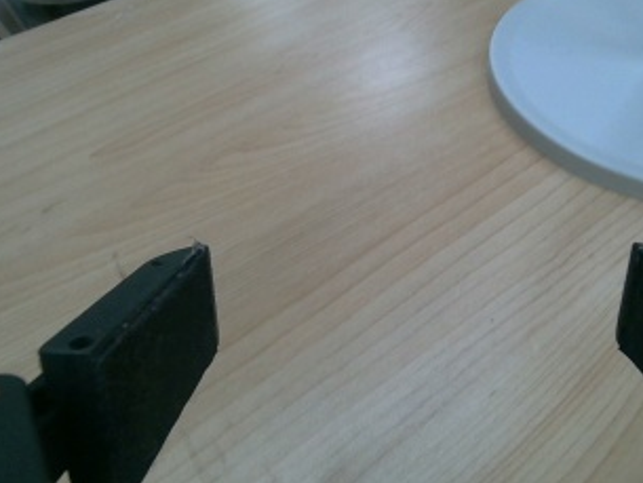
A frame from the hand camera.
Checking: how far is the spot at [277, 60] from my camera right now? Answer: Close to 0.310 m.
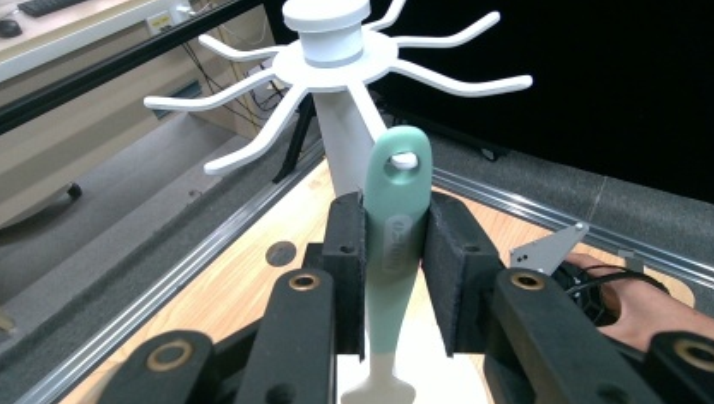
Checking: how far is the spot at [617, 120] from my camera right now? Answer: Close to 1.161 m.
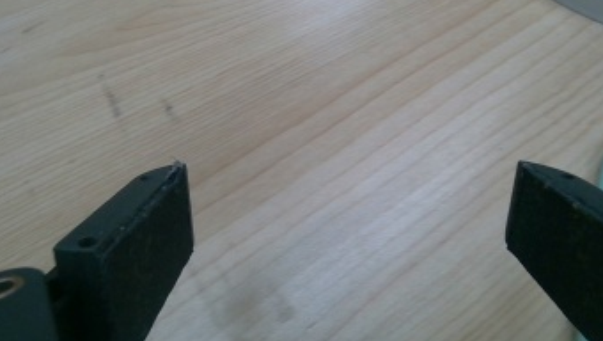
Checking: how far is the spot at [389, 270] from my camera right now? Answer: Close to 0.130 m.
